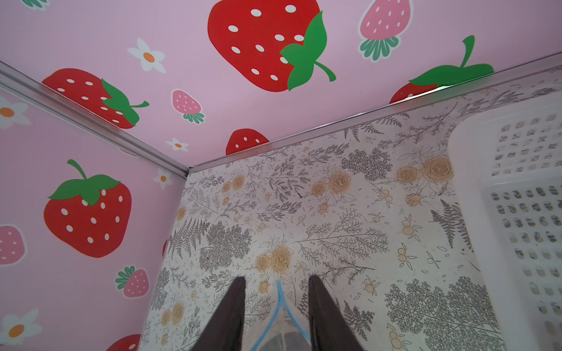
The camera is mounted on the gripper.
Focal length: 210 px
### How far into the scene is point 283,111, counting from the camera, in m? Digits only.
0.461

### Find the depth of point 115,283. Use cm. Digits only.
51.7

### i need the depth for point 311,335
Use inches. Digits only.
3.7

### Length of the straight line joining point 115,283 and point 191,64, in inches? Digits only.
21.0

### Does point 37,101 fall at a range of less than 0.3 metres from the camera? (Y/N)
N

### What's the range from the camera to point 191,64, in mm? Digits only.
378

